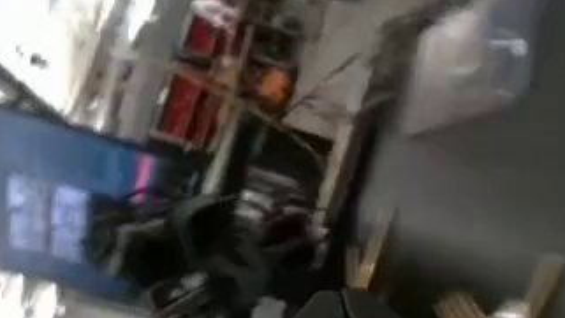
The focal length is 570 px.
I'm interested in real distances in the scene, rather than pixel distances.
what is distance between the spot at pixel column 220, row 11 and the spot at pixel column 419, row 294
4.36 m

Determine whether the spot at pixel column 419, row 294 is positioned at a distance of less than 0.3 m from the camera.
nope

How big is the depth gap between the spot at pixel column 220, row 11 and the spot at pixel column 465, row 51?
4.06 m

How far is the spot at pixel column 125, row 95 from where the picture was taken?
4.63 m

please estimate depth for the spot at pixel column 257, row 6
4.48 m

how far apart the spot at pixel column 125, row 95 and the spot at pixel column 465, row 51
4.33 m

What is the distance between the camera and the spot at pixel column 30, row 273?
1.36 m

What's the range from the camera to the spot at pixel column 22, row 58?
3.88 m

